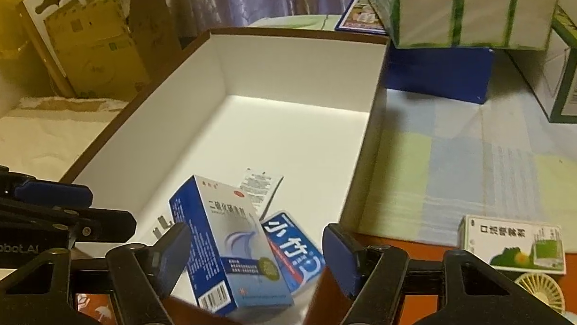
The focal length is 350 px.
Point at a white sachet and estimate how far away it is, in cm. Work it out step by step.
Location: (260, 185)
Edges: (240, 182), (273, 198)
Size in the image = sqrt((273 - 240)^2 + (198 - 182)^2) = 37 px
Real size: about 4.3 cm
Distance = focal length * real size / size in the image = 350 * 4.3 / 37 = 40.7 cm
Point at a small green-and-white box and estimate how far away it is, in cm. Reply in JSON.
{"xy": [513, 244], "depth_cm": 24.8}
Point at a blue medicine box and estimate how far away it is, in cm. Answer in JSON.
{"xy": [229, 239], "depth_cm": 25.5}
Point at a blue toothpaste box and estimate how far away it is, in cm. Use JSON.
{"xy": [290, 251], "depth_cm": 29.4}
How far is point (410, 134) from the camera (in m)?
0.41
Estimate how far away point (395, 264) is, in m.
0.08
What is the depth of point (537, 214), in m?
0.29
